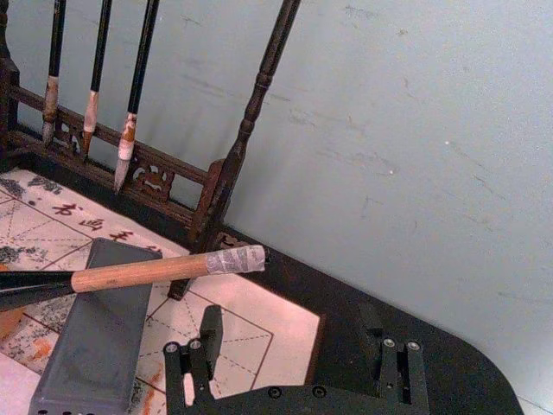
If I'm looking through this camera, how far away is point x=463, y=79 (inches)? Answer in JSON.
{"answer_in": 13.0}
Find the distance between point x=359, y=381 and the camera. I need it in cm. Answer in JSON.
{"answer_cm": 31.0}
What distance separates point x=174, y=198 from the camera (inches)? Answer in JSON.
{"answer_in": 18.3}
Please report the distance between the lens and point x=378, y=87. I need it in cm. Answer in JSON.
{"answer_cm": 35.5}
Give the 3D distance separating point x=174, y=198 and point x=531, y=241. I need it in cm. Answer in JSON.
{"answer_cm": 42.9}
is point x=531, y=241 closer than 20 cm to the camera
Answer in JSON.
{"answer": false}
